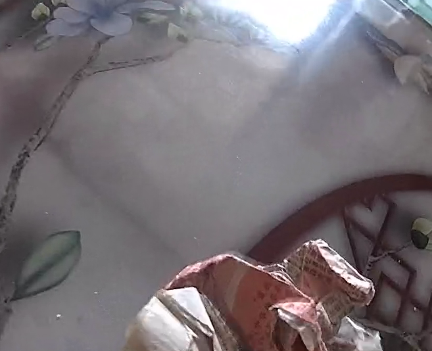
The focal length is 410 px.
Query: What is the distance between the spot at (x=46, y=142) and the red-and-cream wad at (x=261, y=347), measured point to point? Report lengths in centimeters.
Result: About 11.9 centimeters.
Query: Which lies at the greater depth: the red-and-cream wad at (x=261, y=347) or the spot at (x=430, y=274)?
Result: The spot at (x=430, y=274).
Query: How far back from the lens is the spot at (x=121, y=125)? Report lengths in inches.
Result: About 6.8 inches.
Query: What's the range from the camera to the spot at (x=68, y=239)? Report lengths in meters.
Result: About 0.138 meters.
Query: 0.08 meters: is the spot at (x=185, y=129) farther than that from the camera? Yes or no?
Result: Yes.
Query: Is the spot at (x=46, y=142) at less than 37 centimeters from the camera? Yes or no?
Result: Yes.
